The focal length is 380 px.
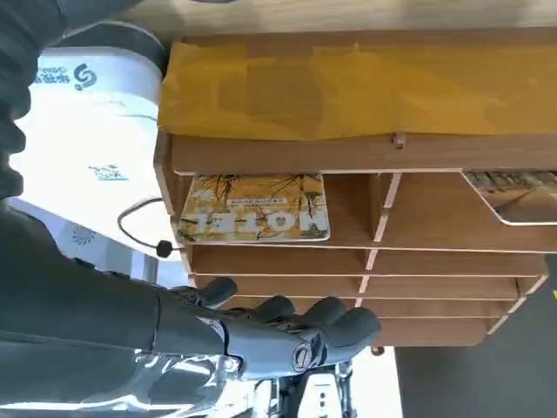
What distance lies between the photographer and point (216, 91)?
0.164m

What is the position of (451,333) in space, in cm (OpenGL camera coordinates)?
(12.5, -9.0, -27.0)

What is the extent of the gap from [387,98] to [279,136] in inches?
1.94

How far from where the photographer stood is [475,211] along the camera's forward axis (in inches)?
7.95

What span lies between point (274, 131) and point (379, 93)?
1.91 inches

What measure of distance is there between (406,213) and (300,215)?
87 mm

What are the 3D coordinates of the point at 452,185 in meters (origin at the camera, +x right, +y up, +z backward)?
(0.097, 0.013, -0.208)

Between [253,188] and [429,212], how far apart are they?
0.342 ft

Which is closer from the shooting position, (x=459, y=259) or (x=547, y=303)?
(x=459, y=259)

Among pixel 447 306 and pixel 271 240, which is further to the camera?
pixel 447 306

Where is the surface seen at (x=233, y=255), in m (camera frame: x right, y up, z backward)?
(-0.026, -0.027, -0.217)

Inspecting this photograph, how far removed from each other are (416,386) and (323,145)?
23.8 cm

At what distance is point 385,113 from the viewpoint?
0.159 meters

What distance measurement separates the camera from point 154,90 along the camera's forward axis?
0.572 ft

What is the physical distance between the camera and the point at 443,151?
0.509ft

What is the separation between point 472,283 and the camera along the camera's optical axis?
0.768 feet

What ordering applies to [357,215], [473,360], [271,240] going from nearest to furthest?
[271,240] < [357,215] < [473,360]

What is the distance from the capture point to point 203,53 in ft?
0.556

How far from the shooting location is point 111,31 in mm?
159

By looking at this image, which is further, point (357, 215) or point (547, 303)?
point (547, 303)

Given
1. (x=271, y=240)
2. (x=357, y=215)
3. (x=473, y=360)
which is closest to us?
(x=271, y=240)

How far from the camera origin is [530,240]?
196mm

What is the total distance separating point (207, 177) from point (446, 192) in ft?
0.431
